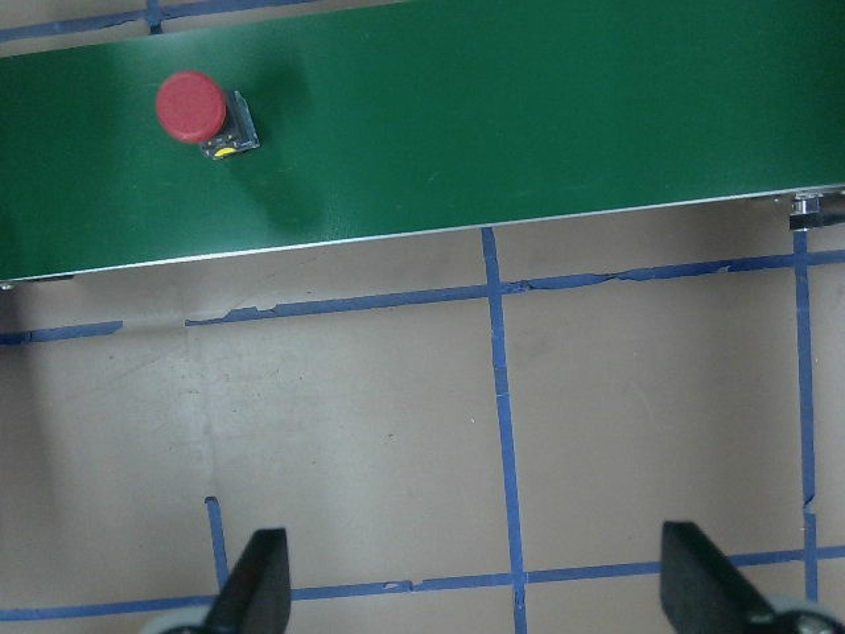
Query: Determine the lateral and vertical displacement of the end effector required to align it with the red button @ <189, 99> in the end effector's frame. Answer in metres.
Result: To line the gripper up with the red button @ <189, 99> in its own frame, it should move 0.151 metres to the left and 0.162 metres up.
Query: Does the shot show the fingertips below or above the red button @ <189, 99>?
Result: The fingertips appear below the red button @ <189, 99> in the shot.
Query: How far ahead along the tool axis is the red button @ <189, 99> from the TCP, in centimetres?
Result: 21.8 centimetres ahead.
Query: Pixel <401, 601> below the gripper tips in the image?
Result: Yes.
